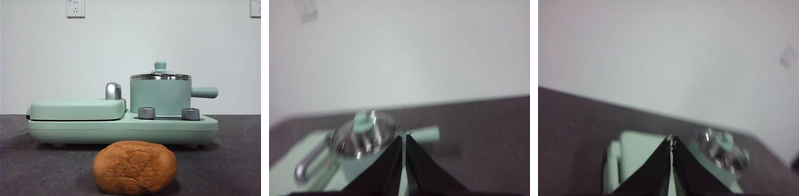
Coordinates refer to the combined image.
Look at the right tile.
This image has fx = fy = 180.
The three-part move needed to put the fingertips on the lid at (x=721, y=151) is 13.3 cm to the right, 23.9 cm down and 31.3 cm forward.
